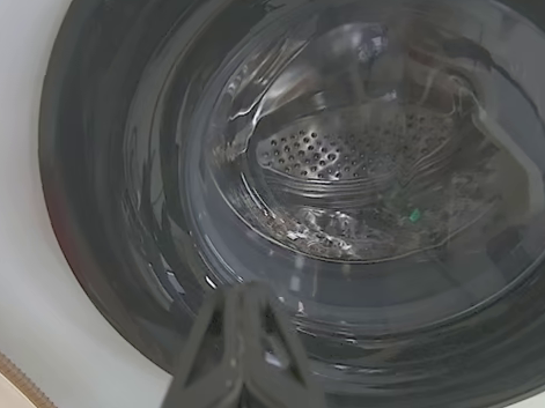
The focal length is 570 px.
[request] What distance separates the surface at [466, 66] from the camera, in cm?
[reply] 41.2 centimeters.
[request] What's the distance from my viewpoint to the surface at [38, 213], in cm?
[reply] 47.4 centimeters.
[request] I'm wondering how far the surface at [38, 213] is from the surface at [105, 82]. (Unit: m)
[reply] 0.155 meters.
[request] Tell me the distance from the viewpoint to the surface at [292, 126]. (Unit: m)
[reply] 0.451 meters.
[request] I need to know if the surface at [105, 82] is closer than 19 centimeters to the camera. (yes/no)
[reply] No.
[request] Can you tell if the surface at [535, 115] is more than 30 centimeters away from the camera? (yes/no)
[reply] Yes.
